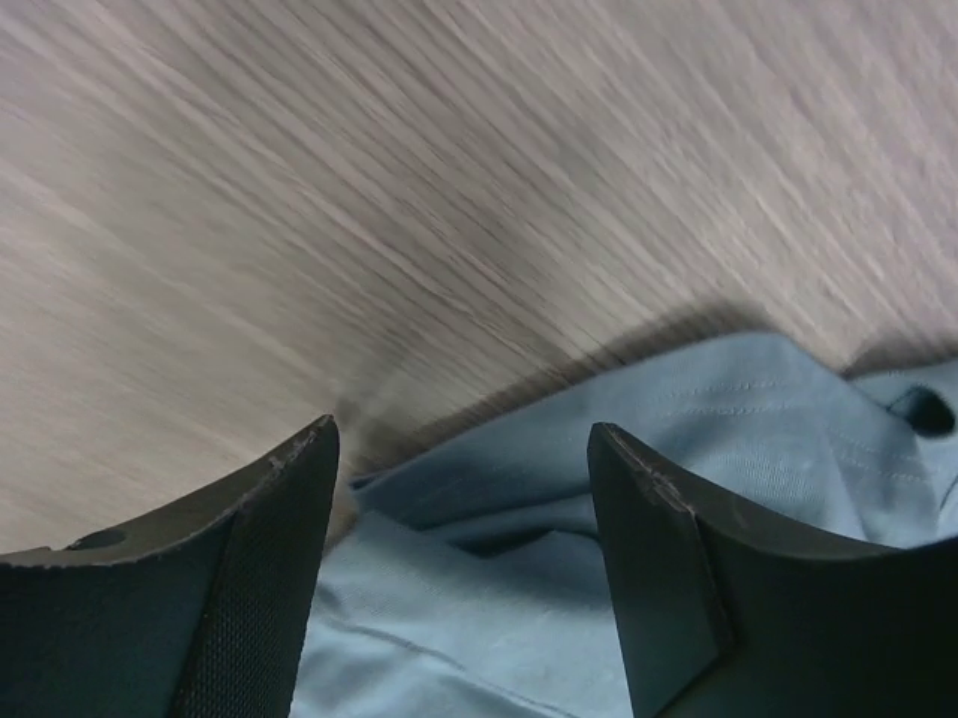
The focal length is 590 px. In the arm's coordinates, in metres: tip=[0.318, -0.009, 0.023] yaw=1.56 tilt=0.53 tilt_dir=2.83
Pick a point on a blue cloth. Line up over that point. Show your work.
Blue cloth: at (460, 606)
Spot straight below the gripper: (460, 414)
Error right in the image ~ -0.003 m
Error up in the image ~ -0.048 m
Image right, in the arm's axes = (cos(yaw), sin(yaw)) = (cos(1.56), sin(1.56)) = (0.011, 1.000)
Image up, in the arm's axes = (-sin(yaw), cos(yaw)) = (-1.000, 0.011)
Move = error right * image right + error up * image up = -0.003 * (0.011, 1.000) + (-0.048) * (-1.000, 0.011) = (0.048, -0.004) m
New position = tip + move = (0.318, -0.009) + (0.048, -0.004) = (0.366, -0.013) m
Distance to move = sqrt(0.048**2 + (-0.004)**2) = 0.048 m
Lined up to begin with (within 0.02 m)? 0.048 >= 0.02, so no
